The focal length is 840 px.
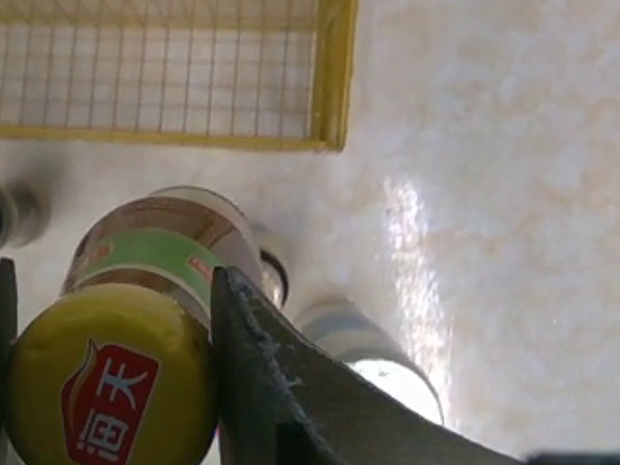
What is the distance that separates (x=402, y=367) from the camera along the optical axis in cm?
36.1

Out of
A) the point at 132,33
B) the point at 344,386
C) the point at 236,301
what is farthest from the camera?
the point at 132,33

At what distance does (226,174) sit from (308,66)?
7.9 centimetres

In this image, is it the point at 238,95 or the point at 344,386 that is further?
the point at 238,95

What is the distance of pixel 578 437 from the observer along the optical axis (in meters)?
0.521

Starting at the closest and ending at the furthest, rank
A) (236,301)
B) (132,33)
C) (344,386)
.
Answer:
(344,386) < (236,301) < (132,33)

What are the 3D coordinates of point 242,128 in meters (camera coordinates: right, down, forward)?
(-0.041, -0.062, 0.496)

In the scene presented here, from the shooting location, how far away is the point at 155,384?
119 mm

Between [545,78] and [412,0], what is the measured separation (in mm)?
87

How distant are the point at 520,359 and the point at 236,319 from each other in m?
0.424

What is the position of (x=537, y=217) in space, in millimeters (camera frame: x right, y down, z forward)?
(126, -10, 512)

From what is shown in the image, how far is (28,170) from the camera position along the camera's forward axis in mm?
489

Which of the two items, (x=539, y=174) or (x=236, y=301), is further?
(x=539, y=174)

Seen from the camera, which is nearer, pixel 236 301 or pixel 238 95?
pixel 236 301

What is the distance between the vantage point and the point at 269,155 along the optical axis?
49.9cm

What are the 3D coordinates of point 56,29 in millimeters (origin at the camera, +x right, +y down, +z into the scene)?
(-153, -123, 484)

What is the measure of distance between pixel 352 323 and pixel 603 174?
172mm

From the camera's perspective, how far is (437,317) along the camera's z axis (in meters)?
0.512

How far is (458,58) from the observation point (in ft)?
1.651

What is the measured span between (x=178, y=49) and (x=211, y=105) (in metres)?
0.039

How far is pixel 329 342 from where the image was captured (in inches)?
16.06

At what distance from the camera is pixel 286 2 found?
1.606ft

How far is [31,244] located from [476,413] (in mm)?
278
